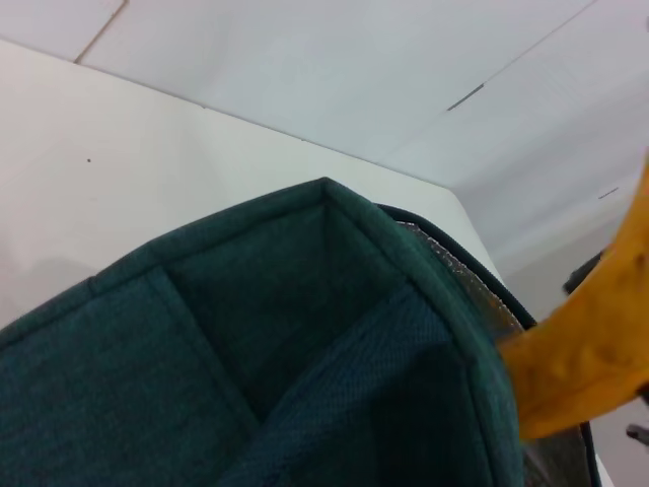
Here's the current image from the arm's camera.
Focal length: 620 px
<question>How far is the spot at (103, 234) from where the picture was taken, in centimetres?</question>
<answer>35.1 cm</answer>
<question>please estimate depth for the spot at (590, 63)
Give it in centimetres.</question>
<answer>68.7 cm</answer>
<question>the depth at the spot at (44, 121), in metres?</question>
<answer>0.359 m</answer>
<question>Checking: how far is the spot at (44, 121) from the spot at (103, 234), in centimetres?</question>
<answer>7.6 cm</answer>
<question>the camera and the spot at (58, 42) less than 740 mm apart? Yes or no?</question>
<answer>yes</answer>
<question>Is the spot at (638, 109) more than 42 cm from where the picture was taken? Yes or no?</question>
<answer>yes</answer>
